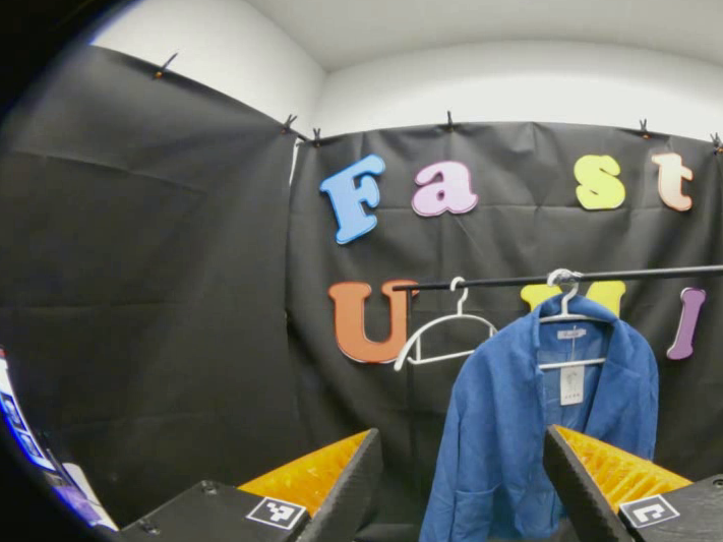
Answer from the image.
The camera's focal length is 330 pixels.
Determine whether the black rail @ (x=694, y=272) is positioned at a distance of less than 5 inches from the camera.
no

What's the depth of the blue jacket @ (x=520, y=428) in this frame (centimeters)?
41.6 centimeters

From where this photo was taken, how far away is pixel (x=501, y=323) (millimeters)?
901 millimeters

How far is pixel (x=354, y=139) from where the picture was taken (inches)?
47.4 inches

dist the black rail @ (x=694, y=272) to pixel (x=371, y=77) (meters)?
2.109 meters

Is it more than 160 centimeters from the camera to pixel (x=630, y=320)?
no

